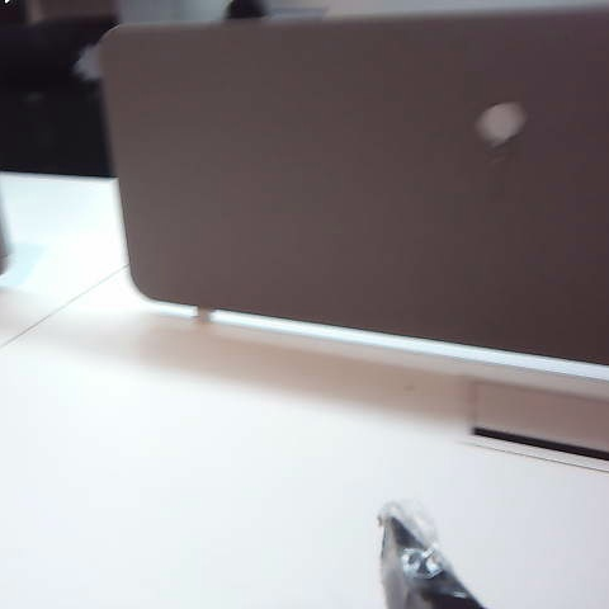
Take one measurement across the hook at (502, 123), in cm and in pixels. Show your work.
True span ≈ 3.4 cm
Edge pixels: (491, 107), (513, 138)
Apparent span = √((513 - 491)² + (138 - 107)²) = 38 px
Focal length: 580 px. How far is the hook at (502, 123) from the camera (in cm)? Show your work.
Depth = focal length · true span / apparent span = 580 · 3.4 / 38 = 51.9 cm
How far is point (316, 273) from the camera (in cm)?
64.0
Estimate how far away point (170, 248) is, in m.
0.697
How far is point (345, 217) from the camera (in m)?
0.602
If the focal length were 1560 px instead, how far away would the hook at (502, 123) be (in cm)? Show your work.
Depth = focal length · true span / apparent span = 1560 · 3.4 / 38 = 139.6 cm
